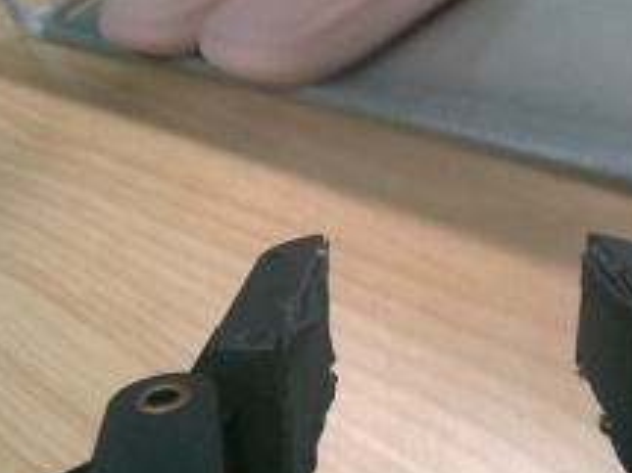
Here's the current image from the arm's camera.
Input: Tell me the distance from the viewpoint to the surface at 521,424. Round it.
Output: 18 centimeters
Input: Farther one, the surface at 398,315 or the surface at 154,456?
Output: The surface at 398,315
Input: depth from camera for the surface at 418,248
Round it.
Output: 24 centimeters
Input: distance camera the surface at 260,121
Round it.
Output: 32 centimeters
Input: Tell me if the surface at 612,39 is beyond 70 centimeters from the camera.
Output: Nope
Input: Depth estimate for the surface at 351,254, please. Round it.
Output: 25 centimeters
